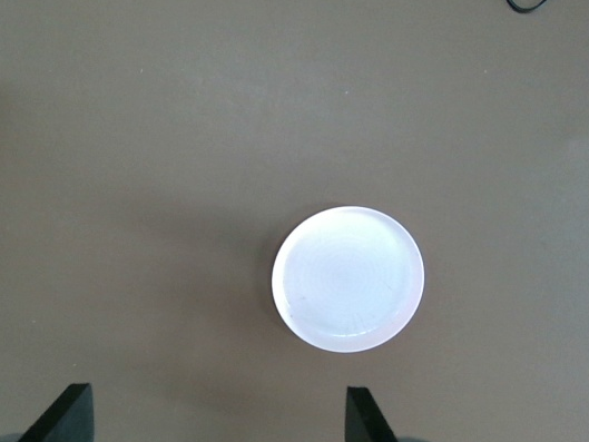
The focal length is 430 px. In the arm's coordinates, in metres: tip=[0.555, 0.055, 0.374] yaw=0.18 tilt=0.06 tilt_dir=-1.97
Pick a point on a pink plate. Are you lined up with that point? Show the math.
Pink plate: at (347, 278)
Going straight down, the gripper lands at: (250, 237)
Gap right in the picture: about 0.122 m
Gap up in the picture: about -0.053 m
Picture right, in the arm's axes = (cos(yaw), sin(yaw)) = (cos(0.18), sin(0.18)) = (0.984, 0.179)
Picture up, in the arm's axes = (-sin(yaw), cos(yaw)) = (-0.179, 0.984)
Move = gap right * picture right + gap up * picture up = 0.122 * (0.984, 0.179) + (-0.053) * (-0.179, 0.984) = (0.130, -0.030) m
New position = tip + move = (0.555, 0.055) + (0.130, -0.030) = (0.685, 0.025) m
Length of the move = sqrt(0.130^2 + (-0.030)^2) = 0.133 m
Lined up (within 0.02 m)? 0.133 >= 0.02, so no
